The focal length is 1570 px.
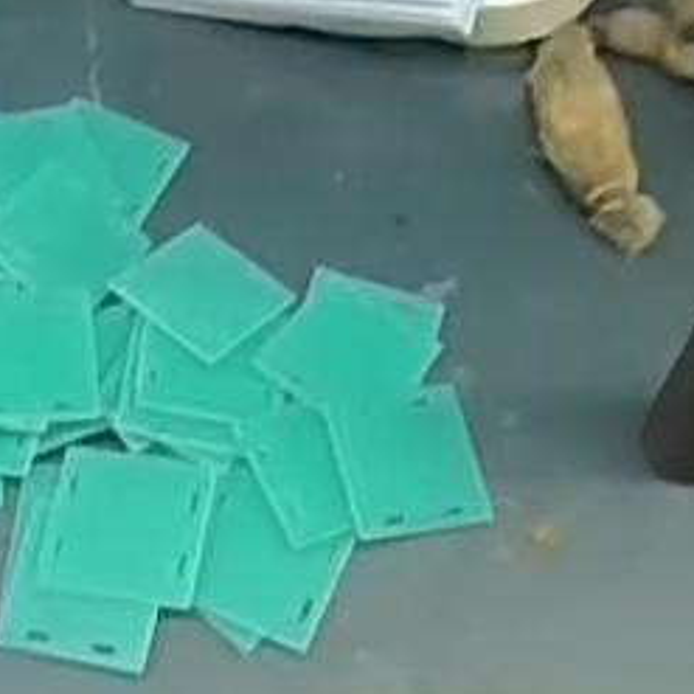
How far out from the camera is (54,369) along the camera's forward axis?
49.0 cm

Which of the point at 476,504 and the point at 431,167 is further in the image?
the point at 431,167

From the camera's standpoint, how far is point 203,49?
1.923 feet

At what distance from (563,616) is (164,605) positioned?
121 mm

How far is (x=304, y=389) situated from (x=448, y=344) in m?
0.053

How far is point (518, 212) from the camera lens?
21.91 inches

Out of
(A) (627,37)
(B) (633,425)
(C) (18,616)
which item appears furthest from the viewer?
(A) (627,37)

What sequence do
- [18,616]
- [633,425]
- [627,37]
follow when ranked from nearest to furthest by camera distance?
[18,616] → [633,425] → [627,37]

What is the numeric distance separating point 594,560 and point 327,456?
0.289ft

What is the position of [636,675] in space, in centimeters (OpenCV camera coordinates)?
(8.6, 9.8, 48.0)

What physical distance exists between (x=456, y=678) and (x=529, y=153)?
0.197 metres

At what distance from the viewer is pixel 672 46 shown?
583 mm

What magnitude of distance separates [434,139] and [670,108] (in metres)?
0.090

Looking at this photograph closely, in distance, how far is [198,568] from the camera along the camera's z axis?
0.471 m

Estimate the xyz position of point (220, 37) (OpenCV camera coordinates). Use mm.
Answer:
(-48, -117, 589)

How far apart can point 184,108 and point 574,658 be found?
9.45 inches

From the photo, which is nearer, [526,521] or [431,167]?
[526,521]

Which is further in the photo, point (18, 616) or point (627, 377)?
point (627, 377)

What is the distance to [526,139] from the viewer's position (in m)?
0.571

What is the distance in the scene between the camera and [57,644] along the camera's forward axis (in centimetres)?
46.0

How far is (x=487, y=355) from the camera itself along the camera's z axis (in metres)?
0.526

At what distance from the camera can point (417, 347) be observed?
1.713ft

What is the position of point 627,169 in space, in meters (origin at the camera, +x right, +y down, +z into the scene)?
(0.097, -0.061, 0.547)
